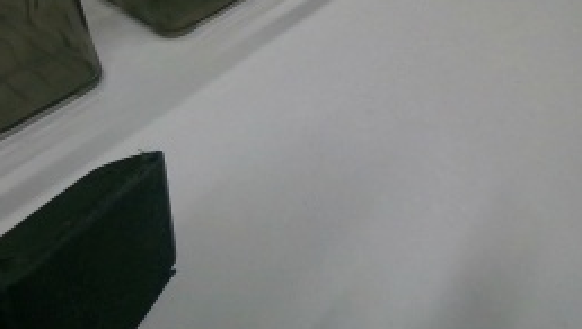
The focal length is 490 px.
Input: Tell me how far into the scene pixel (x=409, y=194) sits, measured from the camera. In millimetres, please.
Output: 173 mm.
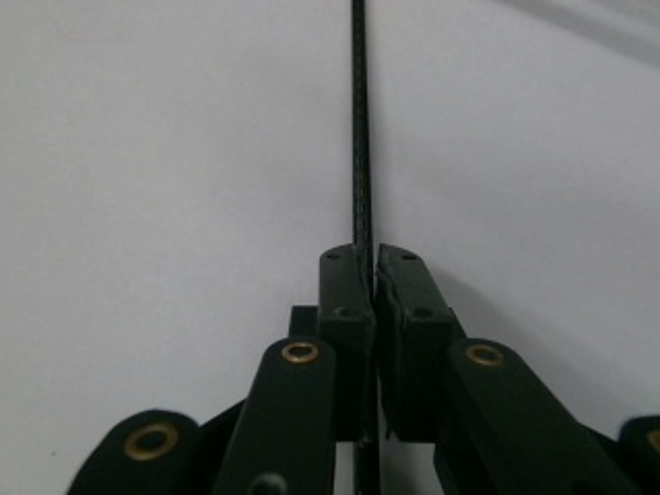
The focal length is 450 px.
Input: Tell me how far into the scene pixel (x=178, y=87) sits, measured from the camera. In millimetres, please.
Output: 148 mm.
